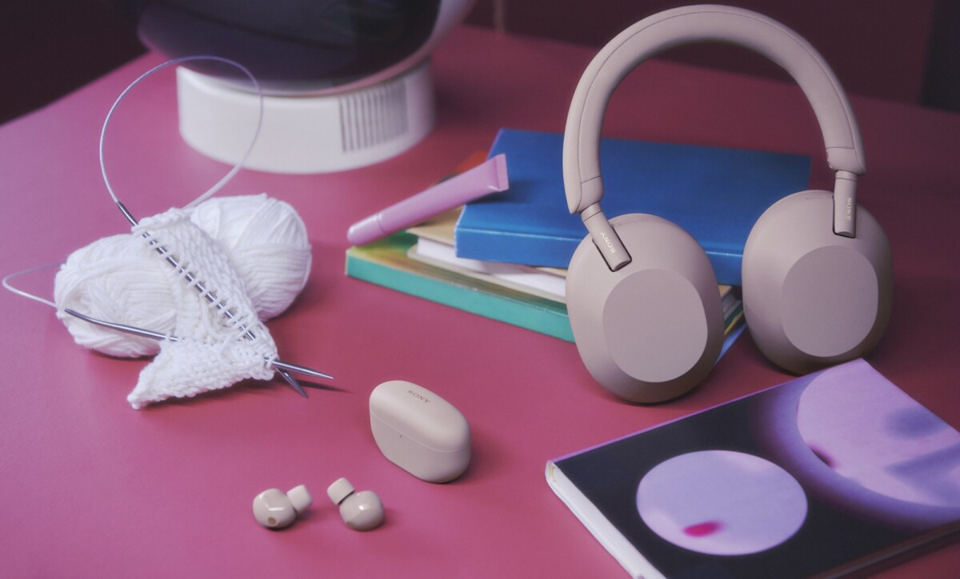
<question>How wide does the headphone headband measure?</question>
<answer>13.0 cm.</answer>
<question>Depth reading at the white yarn ball at pixel [146, 273]?</question>
<answer>71.2 cm.</answer>
<question>How long would the white yarn ball at pixel [146, 273] be if I held it up to a ruler?</question>
<answer>13.1 cm.</answer>
